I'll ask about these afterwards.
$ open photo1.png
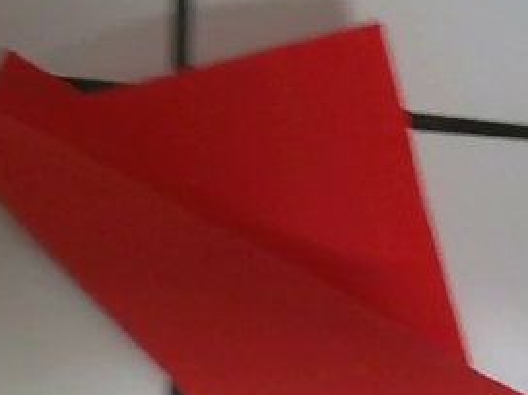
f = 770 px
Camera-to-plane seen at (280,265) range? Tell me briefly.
13.9 cm or so.

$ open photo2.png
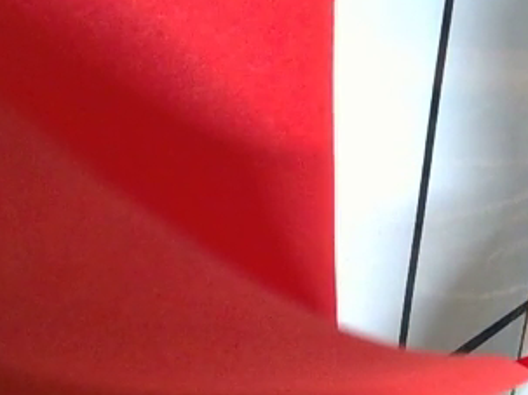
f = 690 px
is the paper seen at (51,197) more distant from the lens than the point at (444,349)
no

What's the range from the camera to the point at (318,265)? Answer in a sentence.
The depth is 10.1 cm.

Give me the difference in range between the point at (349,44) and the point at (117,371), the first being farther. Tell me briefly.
Looks like 3.5 cm.

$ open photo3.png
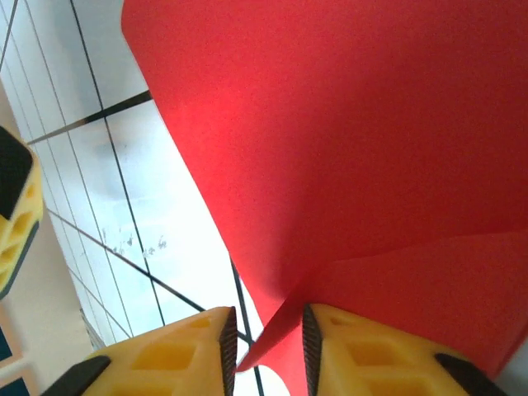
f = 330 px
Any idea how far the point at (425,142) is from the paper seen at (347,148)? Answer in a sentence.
It comes to 1.6 cm.

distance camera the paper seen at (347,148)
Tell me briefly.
Somewhere near 6.9 cm.

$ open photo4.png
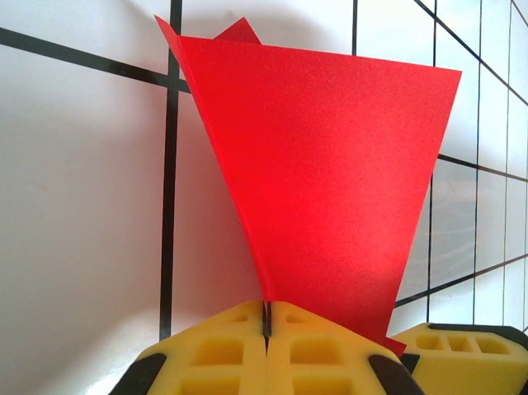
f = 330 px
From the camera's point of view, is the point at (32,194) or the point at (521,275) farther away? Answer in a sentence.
The point at (521,275) sits farther back.

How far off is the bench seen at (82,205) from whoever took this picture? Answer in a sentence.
The camera is 8.9 cm from the bench seen at (82,205).

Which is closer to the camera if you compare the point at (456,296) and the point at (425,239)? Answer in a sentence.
I'd say the point at (425,239).

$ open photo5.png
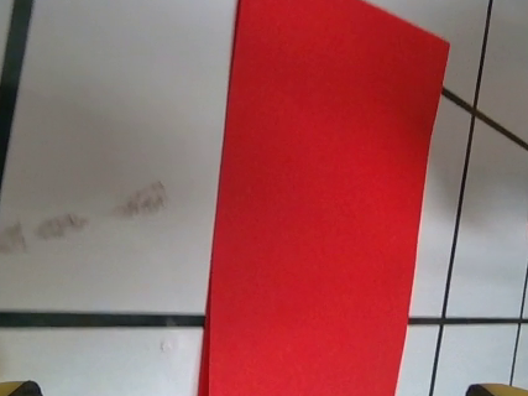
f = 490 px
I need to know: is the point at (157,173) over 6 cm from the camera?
yes

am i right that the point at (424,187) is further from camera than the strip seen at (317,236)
yes

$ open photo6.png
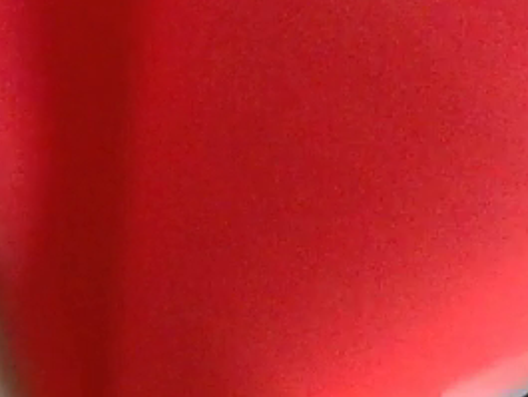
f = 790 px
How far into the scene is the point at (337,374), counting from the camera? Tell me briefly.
Roughly 10.1 cm.

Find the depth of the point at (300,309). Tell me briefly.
9.2 cm.

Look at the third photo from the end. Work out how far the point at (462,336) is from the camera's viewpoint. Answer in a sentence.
It's about 14.2 cm away.

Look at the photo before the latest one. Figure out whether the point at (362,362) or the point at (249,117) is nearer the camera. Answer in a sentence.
The point at (249,117) is the nearer one.

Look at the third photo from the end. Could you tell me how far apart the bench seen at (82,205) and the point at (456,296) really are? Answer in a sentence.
I'd say 29.0 cm.

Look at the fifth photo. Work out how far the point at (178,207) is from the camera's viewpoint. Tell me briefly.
12.7 cm.

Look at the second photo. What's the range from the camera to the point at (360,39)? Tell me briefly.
Looks like 10.5 cm.

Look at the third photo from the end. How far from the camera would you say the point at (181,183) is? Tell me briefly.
Approximately 10.8 cm.

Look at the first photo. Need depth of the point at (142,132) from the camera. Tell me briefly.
Roughly 13.7 cm.

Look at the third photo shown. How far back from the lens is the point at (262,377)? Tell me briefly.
Depth: 13.1 cm.

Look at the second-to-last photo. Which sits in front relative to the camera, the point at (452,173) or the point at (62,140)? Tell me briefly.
Closer: the point at (62,140)

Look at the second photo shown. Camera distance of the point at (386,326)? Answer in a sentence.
It's 13.0 cm away.

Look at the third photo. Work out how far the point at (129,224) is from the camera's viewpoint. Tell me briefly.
20.2 cm from the camera.

